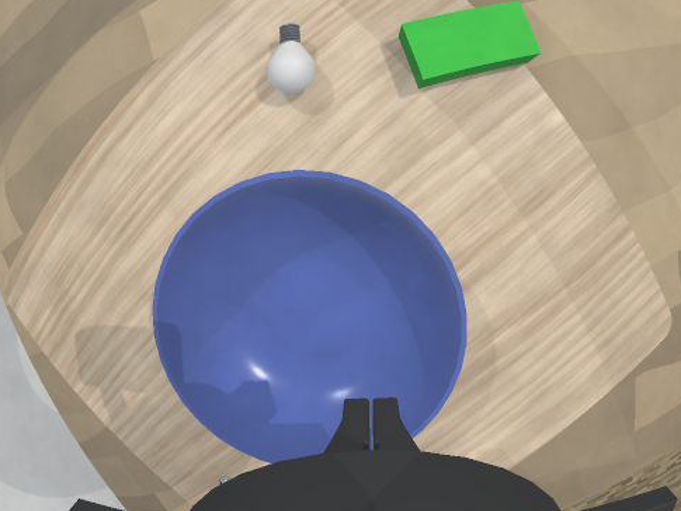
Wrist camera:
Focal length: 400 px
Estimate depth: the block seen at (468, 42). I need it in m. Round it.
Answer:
0.19 meters
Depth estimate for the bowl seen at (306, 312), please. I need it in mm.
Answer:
239 millimeters
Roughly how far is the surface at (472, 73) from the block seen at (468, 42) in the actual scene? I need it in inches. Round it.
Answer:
1 inch
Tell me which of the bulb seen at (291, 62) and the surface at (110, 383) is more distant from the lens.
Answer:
the surface at (110, 383)
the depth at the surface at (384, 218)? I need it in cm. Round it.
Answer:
20 centimeters
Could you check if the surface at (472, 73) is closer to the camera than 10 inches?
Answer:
yep
